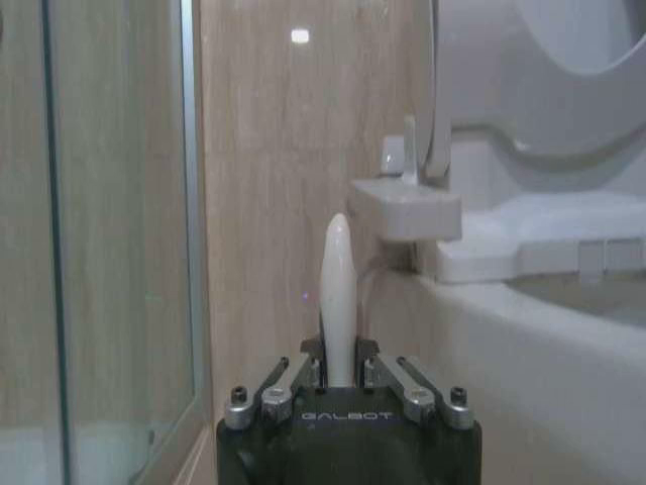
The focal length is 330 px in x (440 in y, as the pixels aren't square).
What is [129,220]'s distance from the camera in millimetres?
546

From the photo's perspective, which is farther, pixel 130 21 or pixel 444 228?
pixel 130 21

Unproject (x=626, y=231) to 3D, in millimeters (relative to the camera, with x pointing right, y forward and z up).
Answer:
(366, 401, 14)

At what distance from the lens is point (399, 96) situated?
27.51 inches

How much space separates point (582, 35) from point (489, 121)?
0.681ft

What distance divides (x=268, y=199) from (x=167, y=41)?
29.8cm

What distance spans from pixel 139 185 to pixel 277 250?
0.277 m

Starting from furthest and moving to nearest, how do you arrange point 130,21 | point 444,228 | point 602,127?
point 130,21 → point 602,127 → point 444,228

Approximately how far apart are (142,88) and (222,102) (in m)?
0.150

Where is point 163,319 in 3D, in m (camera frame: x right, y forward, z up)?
(-0.311, 0.613, -0.102)

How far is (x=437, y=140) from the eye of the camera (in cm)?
39.5

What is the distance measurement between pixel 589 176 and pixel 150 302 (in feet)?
2.333

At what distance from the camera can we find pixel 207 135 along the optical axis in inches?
26.51

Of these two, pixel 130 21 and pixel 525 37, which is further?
pixel 130 21

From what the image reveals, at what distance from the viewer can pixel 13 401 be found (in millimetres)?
331

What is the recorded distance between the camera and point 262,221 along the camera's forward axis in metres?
0.719

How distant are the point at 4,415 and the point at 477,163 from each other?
1.825 ft

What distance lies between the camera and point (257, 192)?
2.324ft

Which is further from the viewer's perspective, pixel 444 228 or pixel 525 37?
pixel 525 37

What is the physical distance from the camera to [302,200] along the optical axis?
2.337 feet

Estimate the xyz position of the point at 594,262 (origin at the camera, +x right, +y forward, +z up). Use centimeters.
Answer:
(32.3, 39.7, -1.4)

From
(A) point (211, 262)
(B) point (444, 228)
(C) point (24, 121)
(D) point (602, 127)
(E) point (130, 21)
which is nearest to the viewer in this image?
(B) point (444, 228)

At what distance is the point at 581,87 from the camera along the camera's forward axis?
39.8 cm
